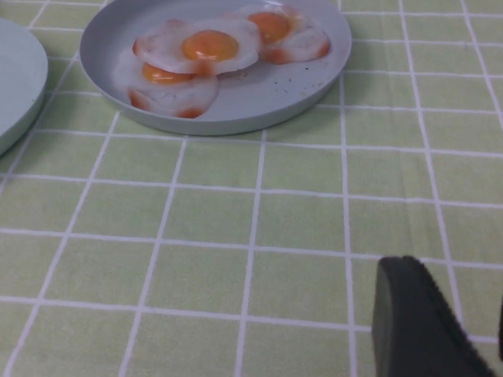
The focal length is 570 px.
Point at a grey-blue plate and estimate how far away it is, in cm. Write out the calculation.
Position in the image: (262, 99)
Opposite edges: (82, 64), (351, 43)
Apparent size = sqrt((351 - 82)**2 + (64 - 43)**2) = 270 px
True size ~ 18.3 cm
Distance from the camera = focal length * true size / apparent size = 570 * 18.3 / 270 = 38.6 cm
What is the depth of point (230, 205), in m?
0.307
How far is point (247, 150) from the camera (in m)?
0.337
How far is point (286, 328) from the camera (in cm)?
25.3
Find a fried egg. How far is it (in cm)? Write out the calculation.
Position in the image: (207, 47)
Opposite edges: (132, 49), (262, 45)
Apparent size = sqrt((262 - 132)**2 + (49 - 45)**2) = 130 px
True size ~ 8.7 cm
Distance from the camera = focal length * true size / apparent size = 570 * 8.7 / 130 = 38.1 cm
